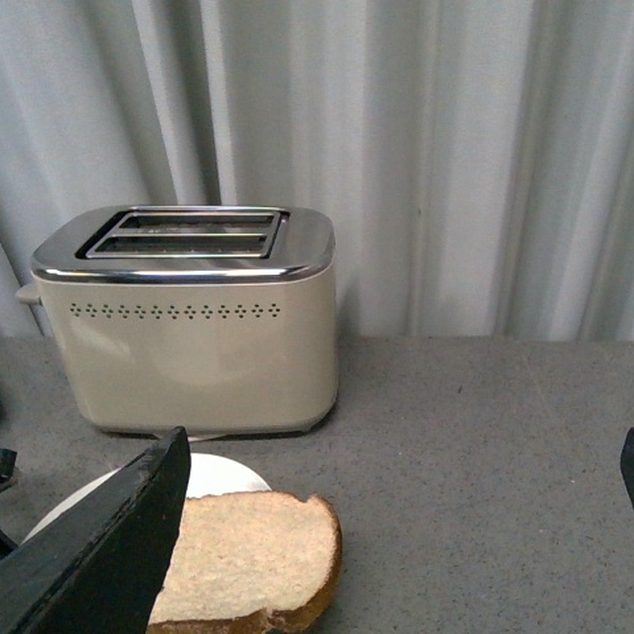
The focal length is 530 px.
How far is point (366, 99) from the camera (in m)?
0.528
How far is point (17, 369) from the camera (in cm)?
60.2
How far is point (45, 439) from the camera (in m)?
0.504
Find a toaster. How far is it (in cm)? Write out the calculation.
Pixel: (186, 324)
Edges: (50, 322), (334, 322)
Span in the image = 334 − 50 = 284 px
True span ≈ 23.6 cm
Distance = focal length × true span ÷ span in the image = 530 × 23.6 ÷ 284 = 44.0 cm
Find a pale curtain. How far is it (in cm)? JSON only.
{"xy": [523, 159], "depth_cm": 58.1}
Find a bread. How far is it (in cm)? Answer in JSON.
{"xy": [246, 562], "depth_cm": 32.0}
